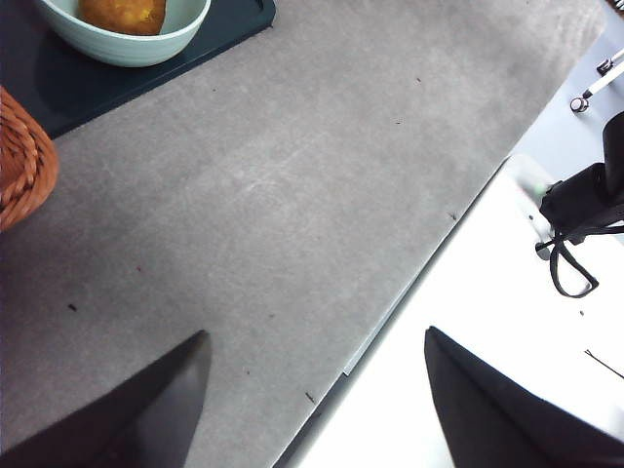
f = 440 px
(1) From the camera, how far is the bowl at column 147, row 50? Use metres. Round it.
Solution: The distance from the camera to the bowl at column 147, row 50 is 0.29 m.
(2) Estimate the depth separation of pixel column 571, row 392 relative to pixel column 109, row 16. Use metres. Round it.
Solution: The distance from the camera to pixel column 571, row 392 exceeds that to pixel column 109, row 16 by 0.10 m.
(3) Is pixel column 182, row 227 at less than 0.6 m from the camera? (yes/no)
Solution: Yes.
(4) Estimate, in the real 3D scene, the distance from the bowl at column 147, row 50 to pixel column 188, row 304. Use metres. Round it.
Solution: Going straight from the bowl at column 147, row 50 to pixel column 188, row 304 covers 0.17 m.
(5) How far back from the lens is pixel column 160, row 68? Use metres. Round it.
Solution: The camera is separated from pixel column 160, row 68 by 0.34 m.
